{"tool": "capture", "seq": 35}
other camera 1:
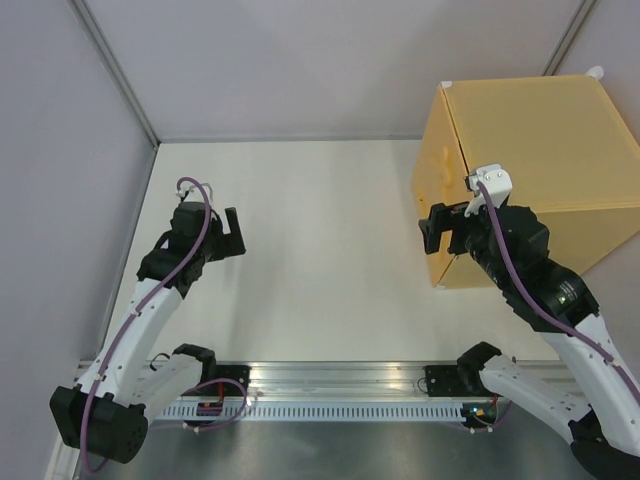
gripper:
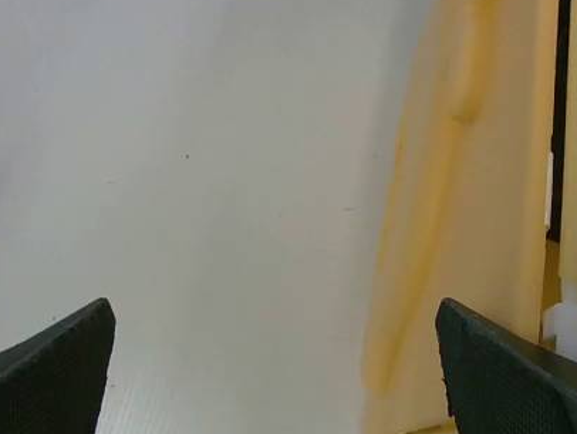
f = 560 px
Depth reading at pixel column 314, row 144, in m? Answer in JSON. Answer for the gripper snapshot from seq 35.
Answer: {"result_m": 0.547}
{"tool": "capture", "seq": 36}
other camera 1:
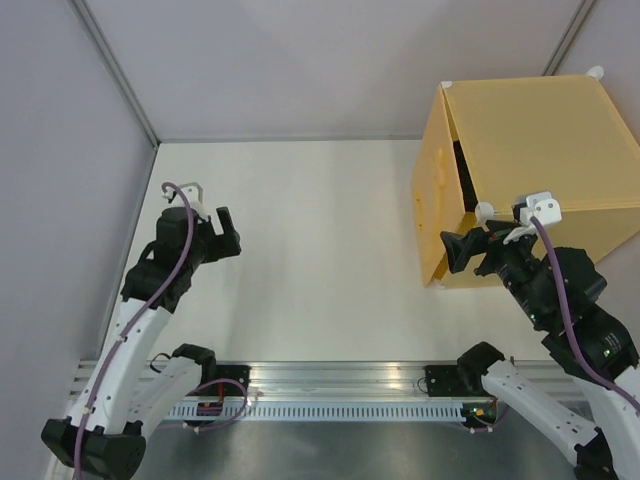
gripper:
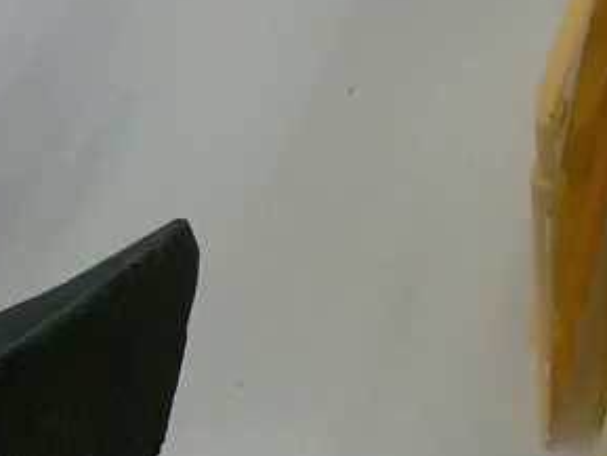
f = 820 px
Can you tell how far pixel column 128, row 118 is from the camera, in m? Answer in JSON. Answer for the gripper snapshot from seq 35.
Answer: {"result_m": 0.566}
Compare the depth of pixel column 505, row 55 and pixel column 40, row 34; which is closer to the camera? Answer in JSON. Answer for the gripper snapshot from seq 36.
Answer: {"result": "pixel column 505, row 55"}
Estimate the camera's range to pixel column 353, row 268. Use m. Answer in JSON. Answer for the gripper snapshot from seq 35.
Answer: {"result_m": 0.495}
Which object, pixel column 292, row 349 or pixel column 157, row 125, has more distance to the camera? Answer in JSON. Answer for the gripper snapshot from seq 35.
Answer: {"result": "pixel column 157, row 125"}
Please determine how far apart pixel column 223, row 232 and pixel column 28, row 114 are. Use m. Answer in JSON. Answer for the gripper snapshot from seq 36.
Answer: {"result_m": 0.206}
